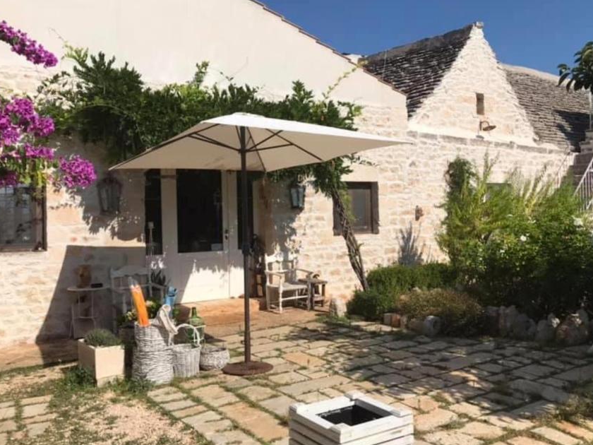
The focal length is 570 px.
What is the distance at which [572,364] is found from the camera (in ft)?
18.8

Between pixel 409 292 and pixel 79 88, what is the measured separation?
5.53m

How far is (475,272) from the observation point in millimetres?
8297

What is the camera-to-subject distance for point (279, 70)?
937 centimetres

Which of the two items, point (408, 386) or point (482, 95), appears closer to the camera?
point (408, 386)

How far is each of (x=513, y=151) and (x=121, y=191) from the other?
29.0 feet

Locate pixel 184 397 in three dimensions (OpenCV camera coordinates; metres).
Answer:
(-1.00, 1.57, 5.16)

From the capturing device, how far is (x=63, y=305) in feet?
24.9

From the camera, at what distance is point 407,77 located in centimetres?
1277

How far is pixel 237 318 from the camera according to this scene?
839 centimetres

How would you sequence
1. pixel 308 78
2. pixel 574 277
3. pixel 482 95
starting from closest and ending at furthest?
pixel 574 277, pixel 308 78, pixel 482 95

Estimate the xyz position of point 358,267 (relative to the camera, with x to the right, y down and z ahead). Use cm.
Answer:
(107, 76, 963)

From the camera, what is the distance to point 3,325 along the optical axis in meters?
7.20

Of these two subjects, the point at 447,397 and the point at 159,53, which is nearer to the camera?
the point at 447,397

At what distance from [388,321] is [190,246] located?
3231mm

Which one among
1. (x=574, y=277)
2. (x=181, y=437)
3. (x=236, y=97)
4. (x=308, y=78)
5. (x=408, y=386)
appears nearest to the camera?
(x=181, y=437)

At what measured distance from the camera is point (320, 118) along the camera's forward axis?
345 inches

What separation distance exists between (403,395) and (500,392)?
885 mm

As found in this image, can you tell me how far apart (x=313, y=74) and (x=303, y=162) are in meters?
3.03

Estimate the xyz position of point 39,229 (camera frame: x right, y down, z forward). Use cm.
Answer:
(-332, 9, 749)

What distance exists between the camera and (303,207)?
961 cm

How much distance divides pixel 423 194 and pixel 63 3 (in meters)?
7.09

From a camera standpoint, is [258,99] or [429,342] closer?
[429,342]
